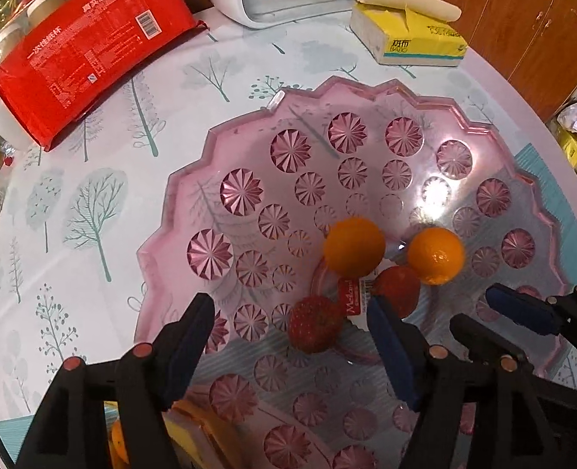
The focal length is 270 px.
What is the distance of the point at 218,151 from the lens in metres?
0.147

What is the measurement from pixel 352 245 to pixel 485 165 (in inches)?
4.90

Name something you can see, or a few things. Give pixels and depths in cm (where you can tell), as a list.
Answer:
- loose orange (118, 445)
- pink bowl (245, 153): 15.6 cm

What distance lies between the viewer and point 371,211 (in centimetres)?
19.0

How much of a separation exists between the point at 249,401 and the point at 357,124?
189mm

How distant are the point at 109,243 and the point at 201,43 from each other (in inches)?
11.58

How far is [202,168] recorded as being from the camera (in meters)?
0.143

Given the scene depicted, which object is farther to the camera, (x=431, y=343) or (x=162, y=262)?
(x=431, y=343)

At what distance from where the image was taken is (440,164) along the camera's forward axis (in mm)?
170

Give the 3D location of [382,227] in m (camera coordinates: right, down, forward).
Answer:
(0.070, -0.005, 0.190)

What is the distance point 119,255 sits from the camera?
19.6cm

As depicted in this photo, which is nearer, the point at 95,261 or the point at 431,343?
the point at 431,343

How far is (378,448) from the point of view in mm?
113

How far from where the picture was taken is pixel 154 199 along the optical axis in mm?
211

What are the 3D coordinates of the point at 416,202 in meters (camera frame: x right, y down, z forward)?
(0.098, -0.024, 0.184)

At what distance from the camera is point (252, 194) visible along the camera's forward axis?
0.164 meters

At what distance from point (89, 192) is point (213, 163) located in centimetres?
18.1
